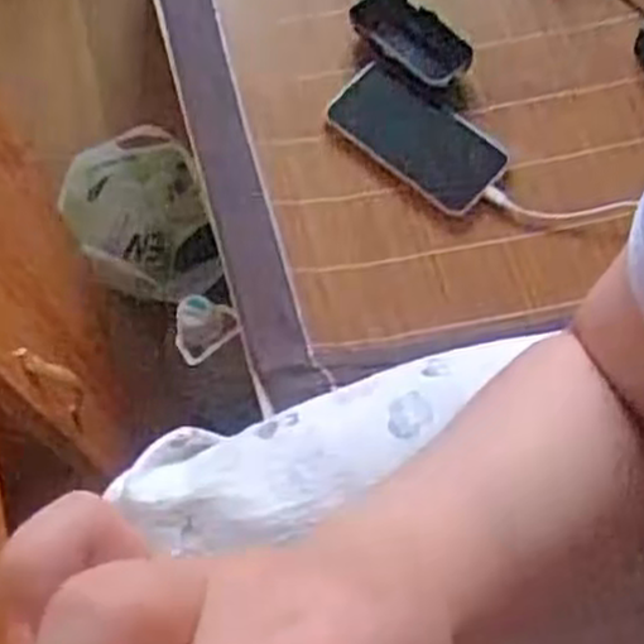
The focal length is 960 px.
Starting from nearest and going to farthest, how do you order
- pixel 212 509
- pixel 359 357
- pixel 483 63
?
1. pixel 212 509
2. pixel 359 357
3. pixel 483 63

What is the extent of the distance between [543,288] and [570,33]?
21.4 centimetres

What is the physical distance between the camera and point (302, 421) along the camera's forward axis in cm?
50.3

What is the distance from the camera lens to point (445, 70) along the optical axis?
0.77 meters

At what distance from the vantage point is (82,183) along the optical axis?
1.02 m

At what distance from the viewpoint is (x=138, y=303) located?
1058 mm

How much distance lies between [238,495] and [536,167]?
40.6 centimetres

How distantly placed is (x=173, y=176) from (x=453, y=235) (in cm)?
41.8

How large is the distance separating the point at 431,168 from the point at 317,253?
154 mm

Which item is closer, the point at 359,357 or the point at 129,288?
the point at 359,357

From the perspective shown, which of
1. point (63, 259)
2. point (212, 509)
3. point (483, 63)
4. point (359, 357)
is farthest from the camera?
point (63, 259)

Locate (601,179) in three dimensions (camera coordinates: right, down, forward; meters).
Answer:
(0.222, -0.113, 0.763)

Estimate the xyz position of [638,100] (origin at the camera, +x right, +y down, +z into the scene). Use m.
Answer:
(0.258, -0.180, 0.783)

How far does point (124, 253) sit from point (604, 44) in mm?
529

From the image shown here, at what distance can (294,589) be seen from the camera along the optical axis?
19.2 centimetres

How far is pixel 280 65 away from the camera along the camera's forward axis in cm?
84.9

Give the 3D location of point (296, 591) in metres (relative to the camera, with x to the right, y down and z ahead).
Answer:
(-0.005, 0.054, 0.191)

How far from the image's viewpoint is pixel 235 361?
3.147 feet

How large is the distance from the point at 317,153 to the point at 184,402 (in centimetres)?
33.8

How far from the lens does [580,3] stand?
0.80m

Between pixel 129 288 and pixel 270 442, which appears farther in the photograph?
pixel 129 288

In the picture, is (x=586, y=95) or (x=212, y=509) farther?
(x=586, y=95)

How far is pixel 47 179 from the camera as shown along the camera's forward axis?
1.20 meters
